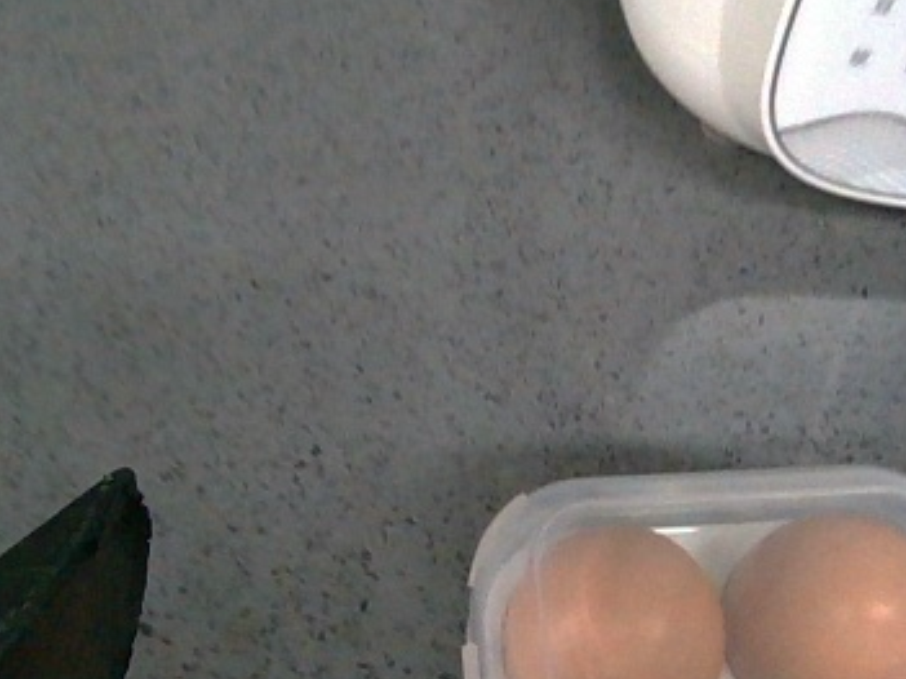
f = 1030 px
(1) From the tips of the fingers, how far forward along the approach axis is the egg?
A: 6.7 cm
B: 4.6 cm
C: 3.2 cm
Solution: B
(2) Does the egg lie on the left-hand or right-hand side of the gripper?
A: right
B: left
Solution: A
